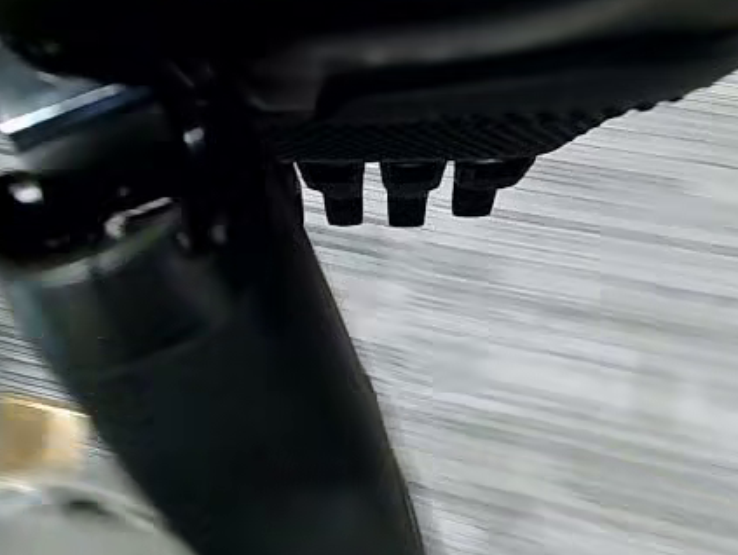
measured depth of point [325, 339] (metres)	0.072
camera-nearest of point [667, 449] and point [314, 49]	point [314, 49]
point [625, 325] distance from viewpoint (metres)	0.615
